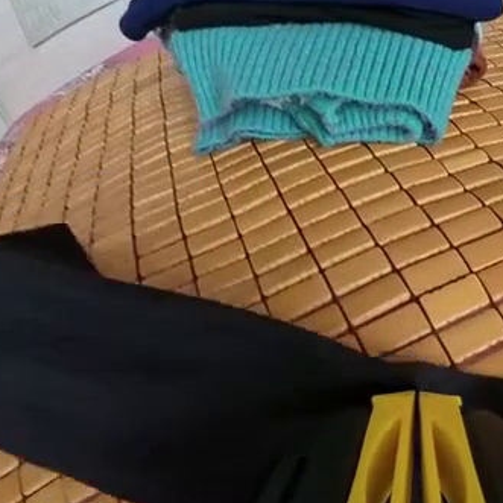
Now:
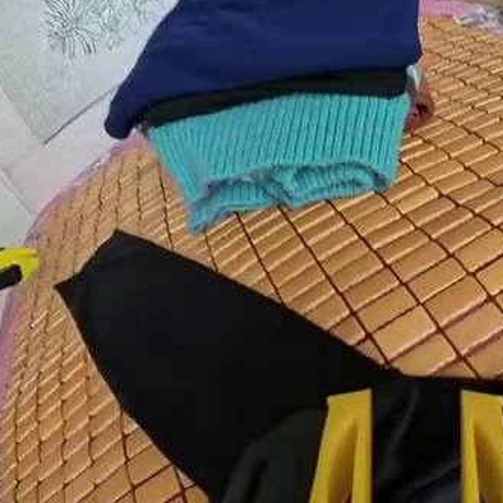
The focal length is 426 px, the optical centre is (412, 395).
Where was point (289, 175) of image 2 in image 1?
[332, 107]
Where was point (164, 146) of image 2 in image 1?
[187, 54]
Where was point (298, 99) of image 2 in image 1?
[354, 28]
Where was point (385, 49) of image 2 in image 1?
out of view
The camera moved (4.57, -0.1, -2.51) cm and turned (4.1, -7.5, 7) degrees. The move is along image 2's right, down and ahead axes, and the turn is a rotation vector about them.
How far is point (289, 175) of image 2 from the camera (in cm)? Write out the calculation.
Match in image 1: (332, 107)
Lens distortion: too large to triangulate
Depth by eye ~ 26.4 cm
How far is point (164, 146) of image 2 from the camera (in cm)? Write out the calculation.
Match in image 1: (187, 54)
Lens distortion: too large to triangulate
Depth by eye ~ 26.8 cm
